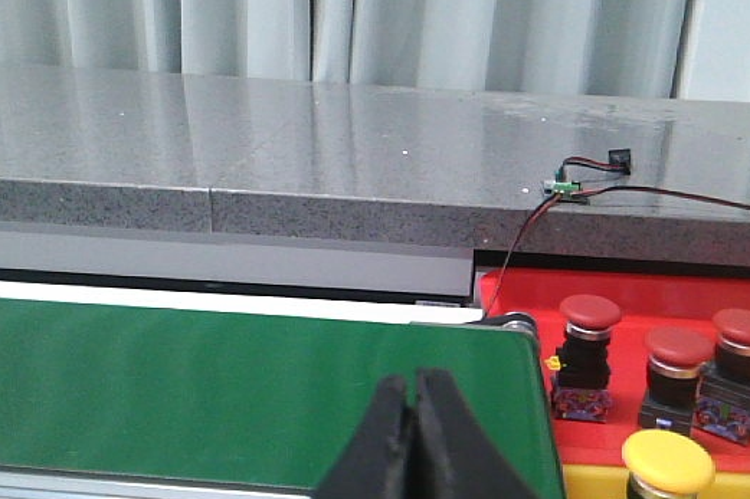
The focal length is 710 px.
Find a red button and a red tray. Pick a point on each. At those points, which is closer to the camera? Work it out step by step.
Red button: pixel (592, 312), depth ≈ 43.7 cm
Red tray: pixel (652, 301), depth ≈ 59.4 cm
Compare the depths: 43.7 < 59.4
Closer to the camera: red button
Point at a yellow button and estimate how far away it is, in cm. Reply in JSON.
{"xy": [668, 460], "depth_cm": 30.4}
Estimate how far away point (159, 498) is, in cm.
29.3
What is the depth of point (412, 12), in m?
1.106
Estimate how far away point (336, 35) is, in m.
1.113
